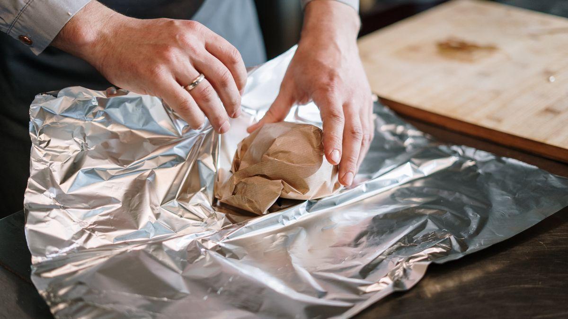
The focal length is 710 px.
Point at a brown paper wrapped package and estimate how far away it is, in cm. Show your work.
Position in the image: (278, 168)
Edges: (215, 188), (323, 154)
Size in pixels = sqrt((323 - 215)^2 + (188 - 154)^2) = 113 px
Physical size ≈ 11.5 cm
Depth = focal length * physical size / size in pixels = 710 * 11.5 / 113 = 72.3 cm
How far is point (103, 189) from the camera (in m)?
0.707
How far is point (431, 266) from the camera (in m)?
0.673
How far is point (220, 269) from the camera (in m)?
0.648
